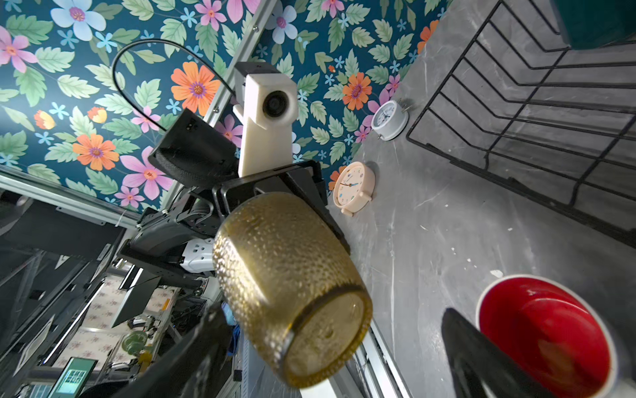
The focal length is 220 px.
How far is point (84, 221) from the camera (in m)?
0.694
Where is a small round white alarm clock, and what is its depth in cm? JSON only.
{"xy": [389, 119], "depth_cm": 52.8}
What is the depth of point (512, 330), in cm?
23.3
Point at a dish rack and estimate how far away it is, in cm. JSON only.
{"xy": [544, 134], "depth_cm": 29.8}
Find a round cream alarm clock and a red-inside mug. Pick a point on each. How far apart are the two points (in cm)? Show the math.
Round cream alarm clock: pixel (356, 180), depth ≈ 57.0 cm
Red-inside mug: pixel (537, 321), depth ≈ 23.1 cm
Offset across the image ≈ 21.5 cm
Depth offset = 57.0 - 23.1 = 33.9 cm
Distance = √(offset across the image² + depth offset²) = √(21.5² + 33.9²) = 40.1 cm
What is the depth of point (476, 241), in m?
0.314
